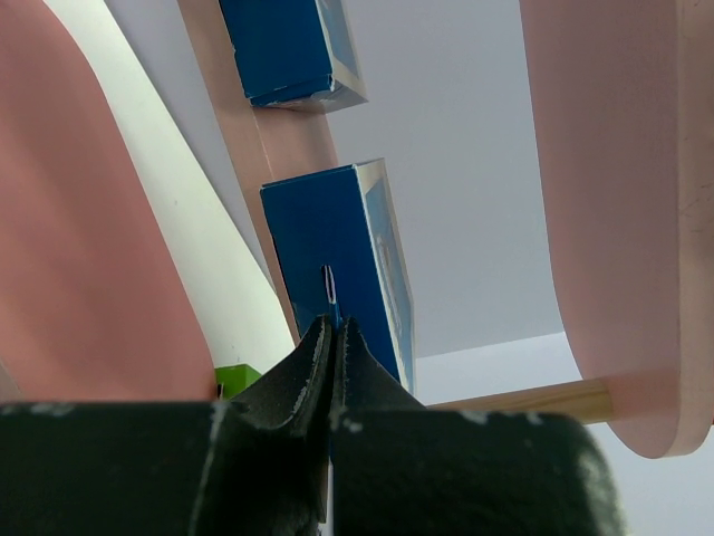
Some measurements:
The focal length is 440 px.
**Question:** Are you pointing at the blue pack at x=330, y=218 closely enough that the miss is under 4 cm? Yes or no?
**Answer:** Yes

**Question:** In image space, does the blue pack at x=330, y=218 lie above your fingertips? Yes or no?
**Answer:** Yes

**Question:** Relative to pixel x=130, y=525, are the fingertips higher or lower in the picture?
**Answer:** Higher

